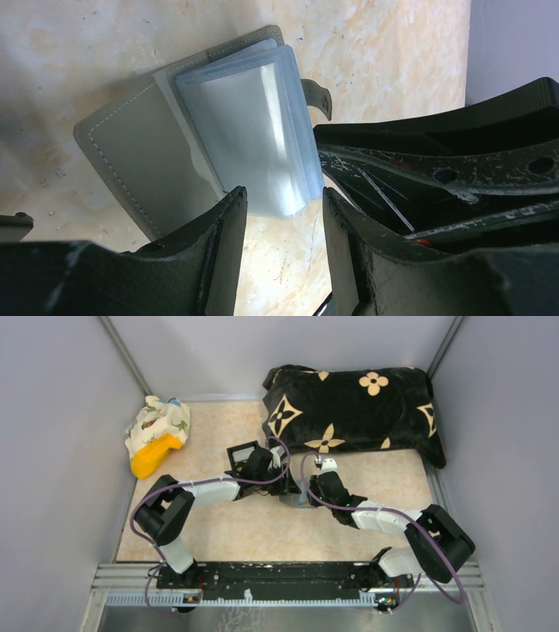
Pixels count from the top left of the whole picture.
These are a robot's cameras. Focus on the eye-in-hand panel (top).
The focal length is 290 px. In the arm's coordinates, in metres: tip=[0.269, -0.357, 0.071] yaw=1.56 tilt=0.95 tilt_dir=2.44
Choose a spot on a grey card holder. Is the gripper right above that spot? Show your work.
Grey card holder: pixel (132, 151)
Spot straight below the gripper: (264, 187)
Gap right in the picture: about -0.062 m
Gap up in the picture: about 0.025 m
Picture right, in the arm's axes = (cos(yaw), sin(yaw)) = (cos(1.56), sin(1.56)) = (0.011, 1.000)
Picture up, in the arm's axes = (-sin(yaw), cos(yaw)) = (-1.000, 0.011)
Move = gap right * picture right + gap up * picture up = -0.062 * (0.011, 1.000) + 0.025 * (-1.000, 0.011) = (-0.026, -0.062) m
Target = tip + move = (0.269, -0.357) + (-0.026, -0.062) = (0.243, -0.419) m
Length of the move = sqrt((-0.026)^2 + (-0.062)^2) = 0.067 m
Lined up (within 0.02 m)? 0.067 >= 0.02, so no
